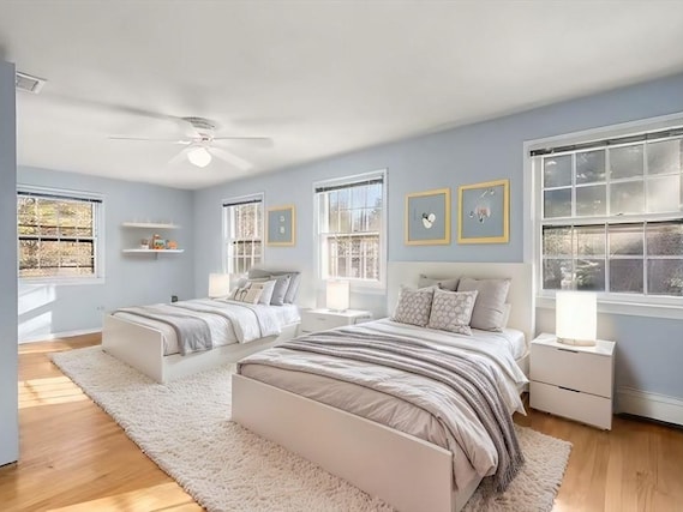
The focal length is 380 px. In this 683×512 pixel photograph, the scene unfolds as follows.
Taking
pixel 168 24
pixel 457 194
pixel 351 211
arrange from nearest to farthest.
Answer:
pixel 168 24
pixel 457 194
pixel 351 211

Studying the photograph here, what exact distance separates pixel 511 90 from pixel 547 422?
2.46 metres

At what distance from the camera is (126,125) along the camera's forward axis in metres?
3.47

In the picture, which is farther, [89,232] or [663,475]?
[89,232]

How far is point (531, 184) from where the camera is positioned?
127 inches

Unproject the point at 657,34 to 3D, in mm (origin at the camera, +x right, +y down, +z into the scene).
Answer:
(1767, -1244, 2104)

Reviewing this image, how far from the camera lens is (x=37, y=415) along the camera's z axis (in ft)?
9.36

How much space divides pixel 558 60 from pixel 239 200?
15.6 ft

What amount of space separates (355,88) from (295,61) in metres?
0.55

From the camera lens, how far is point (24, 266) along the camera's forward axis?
16.9 feet

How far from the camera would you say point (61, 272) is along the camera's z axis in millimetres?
5474

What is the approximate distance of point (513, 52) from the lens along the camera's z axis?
228cm

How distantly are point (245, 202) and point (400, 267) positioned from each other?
3.09 metres

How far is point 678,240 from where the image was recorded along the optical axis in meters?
2.67

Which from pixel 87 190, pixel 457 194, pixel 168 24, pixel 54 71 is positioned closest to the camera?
pixel 168 24

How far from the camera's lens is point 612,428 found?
264cm

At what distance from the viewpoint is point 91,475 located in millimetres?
2104

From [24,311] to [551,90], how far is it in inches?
258

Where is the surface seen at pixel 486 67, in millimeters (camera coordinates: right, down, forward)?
(959, -1245, 2480)

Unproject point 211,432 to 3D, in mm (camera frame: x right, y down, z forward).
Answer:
(-876, 1191, 2536)

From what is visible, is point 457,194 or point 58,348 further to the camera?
point 58,348

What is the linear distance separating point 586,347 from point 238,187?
16.9ft
